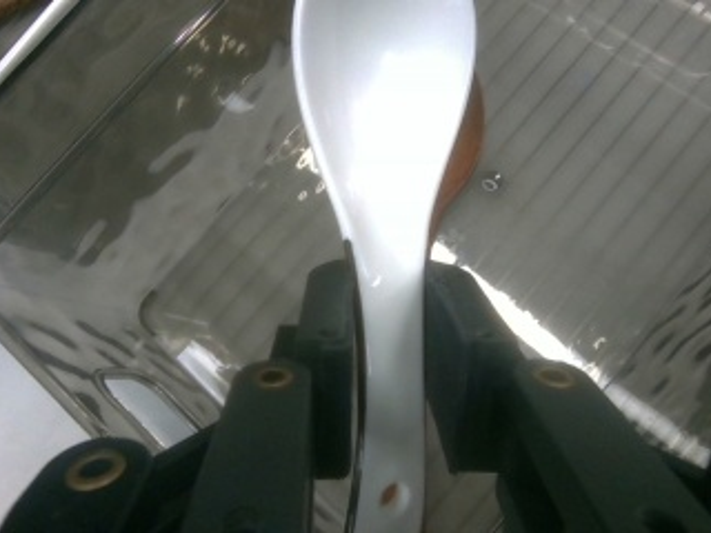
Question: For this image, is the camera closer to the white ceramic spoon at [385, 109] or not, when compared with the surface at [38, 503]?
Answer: No.

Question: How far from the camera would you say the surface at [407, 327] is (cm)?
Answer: 8.9cm.

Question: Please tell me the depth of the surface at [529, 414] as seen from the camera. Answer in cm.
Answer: 6.3cm.

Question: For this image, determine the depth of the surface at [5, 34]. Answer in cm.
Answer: 21.9cm.

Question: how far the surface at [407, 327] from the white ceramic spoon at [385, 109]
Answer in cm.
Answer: 3.9cm.

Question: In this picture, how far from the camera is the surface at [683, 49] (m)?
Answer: 0.187m.

